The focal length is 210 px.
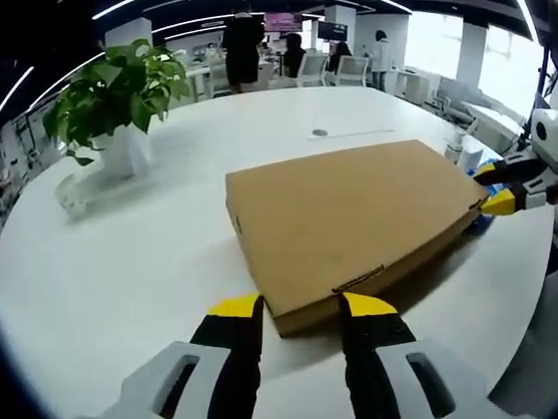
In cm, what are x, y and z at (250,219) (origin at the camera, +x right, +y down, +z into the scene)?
(-2.2, 0.8, 16.7)

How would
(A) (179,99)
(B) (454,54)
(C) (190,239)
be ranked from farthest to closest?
(B) (454,54)
(A) (179,99)
(C) (190,239)

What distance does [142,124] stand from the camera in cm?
28.8

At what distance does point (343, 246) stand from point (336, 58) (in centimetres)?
348.4

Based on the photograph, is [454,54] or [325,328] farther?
[454,54]

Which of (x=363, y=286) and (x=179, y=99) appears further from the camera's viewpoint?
(x=179, y=99)

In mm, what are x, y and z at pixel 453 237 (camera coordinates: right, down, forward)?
(180, 31, 164)

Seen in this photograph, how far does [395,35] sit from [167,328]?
6.69 meters

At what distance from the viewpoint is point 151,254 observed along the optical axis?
25.4 centimetres

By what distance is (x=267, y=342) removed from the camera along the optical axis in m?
0.17

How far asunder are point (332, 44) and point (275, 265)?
4.19 meters

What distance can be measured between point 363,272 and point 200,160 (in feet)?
1.32

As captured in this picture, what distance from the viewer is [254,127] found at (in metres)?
0.54

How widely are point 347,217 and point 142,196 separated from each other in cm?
37.3

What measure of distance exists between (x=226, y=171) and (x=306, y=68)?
2.30m

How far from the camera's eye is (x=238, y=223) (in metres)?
0.17

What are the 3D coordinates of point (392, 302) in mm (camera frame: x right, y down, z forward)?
(119, 103, 189)

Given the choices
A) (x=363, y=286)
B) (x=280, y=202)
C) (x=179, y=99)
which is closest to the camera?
(x=363, y=286)

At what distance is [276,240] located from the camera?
15.0cm

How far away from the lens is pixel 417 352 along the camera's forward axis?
1.88 inches

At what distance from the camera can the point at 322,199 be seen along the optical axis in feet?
0.58

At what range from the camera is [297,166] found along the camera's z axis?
213 mm
